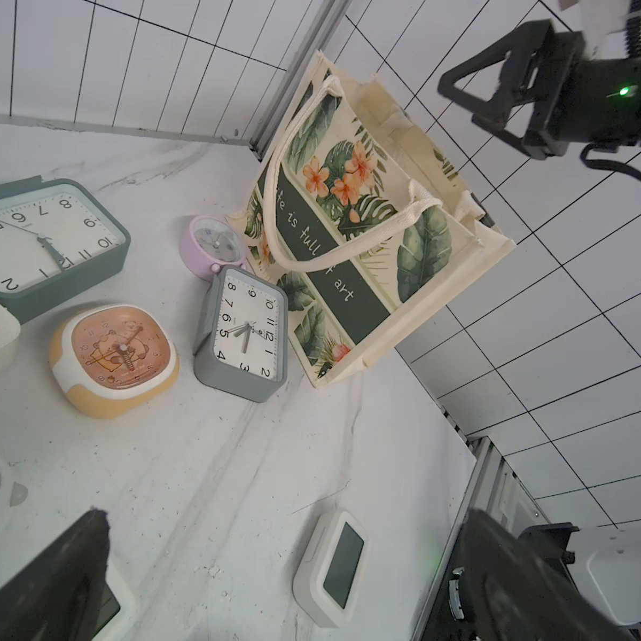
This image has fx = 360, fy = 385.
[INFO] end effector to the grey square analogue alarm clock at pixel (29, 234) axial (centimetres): 27
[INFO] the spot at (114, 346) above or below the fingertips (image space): above
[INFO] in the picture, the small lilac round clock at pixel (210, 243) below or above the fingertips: above
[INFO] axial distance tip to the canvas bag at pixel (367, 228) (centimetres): 33
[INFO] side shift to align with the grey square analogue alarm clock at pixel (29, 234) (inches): left 9
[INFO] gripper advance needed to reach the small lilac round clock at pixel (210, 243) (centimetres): 39
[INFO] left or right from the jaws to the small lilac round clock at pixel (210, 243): left
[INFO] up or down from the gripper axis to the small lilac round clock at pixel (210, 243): down
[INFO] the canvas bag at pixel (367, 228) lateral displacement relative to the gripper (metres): right 0.10
